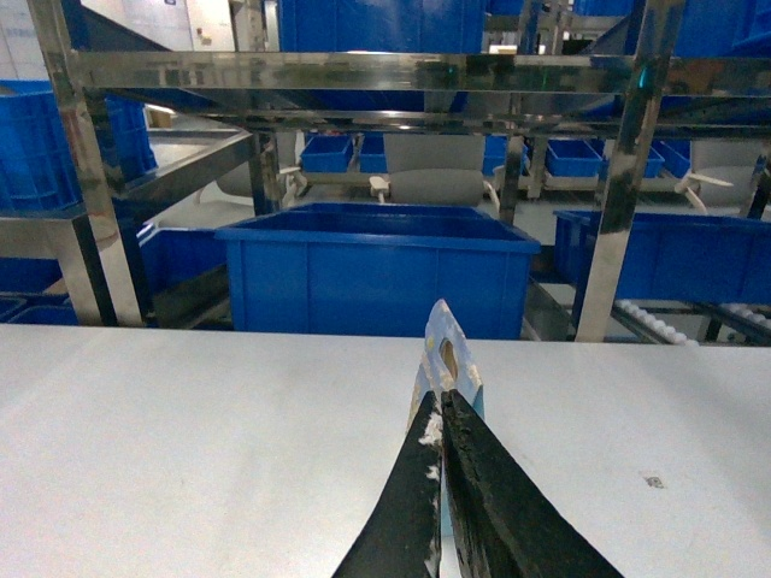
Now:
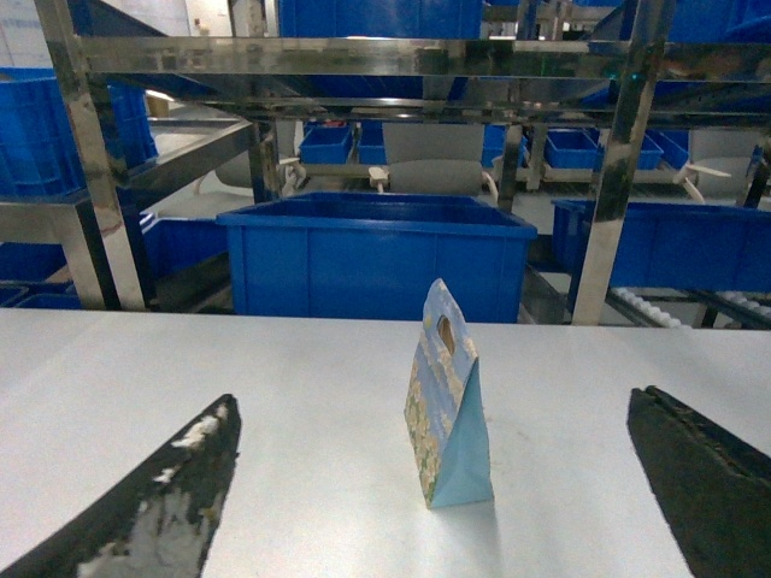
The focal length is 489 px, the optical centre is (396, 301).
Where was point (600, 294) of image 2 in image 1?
[605, 310]
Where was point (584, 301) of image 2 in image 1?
[589, 317]
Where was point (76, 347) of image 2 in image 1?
[71, 364]
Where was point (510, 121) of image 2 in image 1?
[511, 132]
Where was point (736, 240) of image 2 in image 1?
[741, 252]
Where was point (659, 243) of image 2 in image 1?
[663, 255]
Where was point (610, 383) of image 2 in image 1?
[616, 403]
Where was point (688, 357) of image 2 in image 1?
[695, 375]
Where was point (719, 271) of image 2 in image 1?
[724, 283]
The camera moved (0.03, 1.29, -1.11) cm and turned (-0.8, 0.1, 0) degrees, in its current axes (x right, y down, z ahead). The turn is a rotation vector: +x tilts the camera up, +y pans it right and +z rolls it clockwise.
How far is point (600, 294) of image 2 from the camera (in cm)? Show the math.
In image 1: (605, 310)
Lens distortion: small
With the camera's turn undone = (605, 310) rotated by (0.8, -0.1, 0) degrees = (604, 303)
Parallax in y = 303 - 294 = 9 px, too small to triangulate
Estimated depth ≈ 66.1 cm
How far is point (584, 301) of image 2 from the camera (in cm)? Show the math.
In image 1: (589, 317)
Lens distortion: small
With the camera's turn undone = (589, 317) rotated by (0.8, -0.1, 0) degrees = (588, 310)
Parallax in y = 310 - 301 = 9 px, too small to triangulate
Estimated depth ≈ 66.6 cm
